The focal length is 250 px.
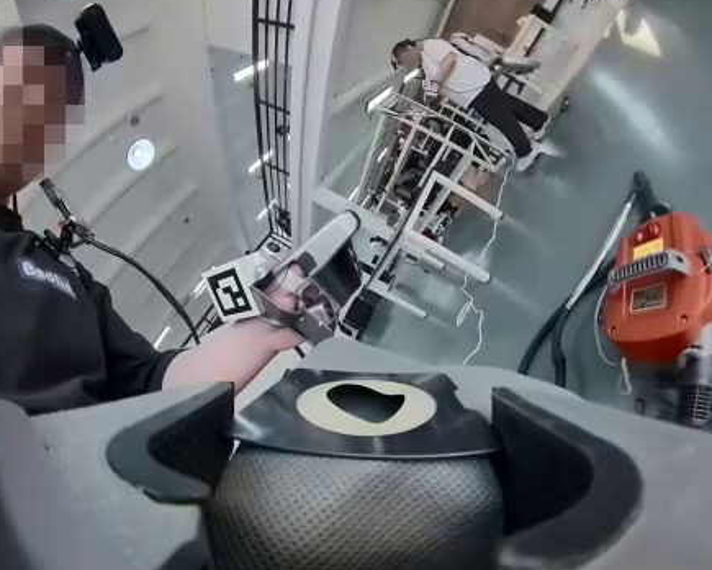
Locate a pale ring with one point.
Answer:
(362,407)

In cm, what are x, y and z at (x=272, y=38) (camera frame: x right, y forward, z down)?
(-104.9, 210.3, -297.5)

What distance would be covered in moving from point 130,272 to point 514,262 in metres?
6.839

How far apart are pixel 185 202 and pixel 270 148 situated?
9.581 ft

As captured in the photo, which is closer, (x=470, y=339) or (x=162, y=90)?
(x=470, y=339)

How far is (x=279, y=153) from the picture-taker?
12.381ft

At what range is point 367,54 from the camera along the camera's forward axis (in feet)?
9.730

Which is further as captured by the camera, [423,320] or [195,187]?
[195,187]

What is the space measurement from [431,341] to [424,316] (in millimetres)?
445

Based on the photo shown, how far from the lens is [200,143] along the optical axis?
4.003 metres

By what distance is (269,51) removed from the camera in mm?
2251

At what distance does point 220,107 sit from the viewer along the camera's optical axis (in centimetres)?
367.1

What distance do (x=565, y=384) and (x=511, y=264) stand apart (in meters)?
0.927

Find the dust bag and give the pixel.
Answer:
[349,549]

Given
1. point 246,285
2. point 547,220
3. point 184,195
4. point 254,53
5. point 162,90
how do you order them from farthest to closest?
point 184,195
point 162,90
point 254,53
point 547,220
point 246,285

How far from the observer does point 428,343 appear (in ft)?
6.843

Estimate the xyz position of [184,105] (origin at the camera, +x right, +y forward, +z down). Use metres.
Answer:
(-3.137, 3.267, -3.154)

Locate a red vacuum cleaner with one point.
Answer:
[678, 295]

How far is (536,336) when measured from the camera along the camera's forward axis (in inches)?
34.87

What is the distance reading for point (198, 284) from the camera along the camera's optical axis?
6.915 meters
